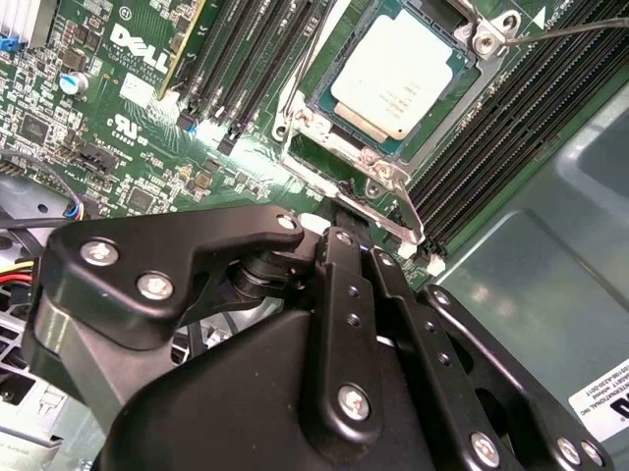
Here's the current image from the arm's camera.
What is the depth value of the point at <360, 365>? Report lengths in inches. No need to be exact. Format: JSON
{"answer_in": 3}
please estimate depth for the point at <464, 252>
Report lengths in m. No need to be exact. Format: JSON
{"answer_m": 0.22}
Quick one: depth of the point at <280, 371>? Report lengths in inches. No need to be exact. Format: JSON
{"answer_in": 3}
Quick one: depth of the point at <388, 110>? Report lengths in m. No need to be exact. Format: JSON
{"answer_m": 0.18}
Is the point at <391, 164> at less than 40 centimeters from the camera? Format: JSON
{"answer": true}
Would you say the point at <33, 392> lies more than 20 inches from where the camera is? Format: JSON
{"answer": false}
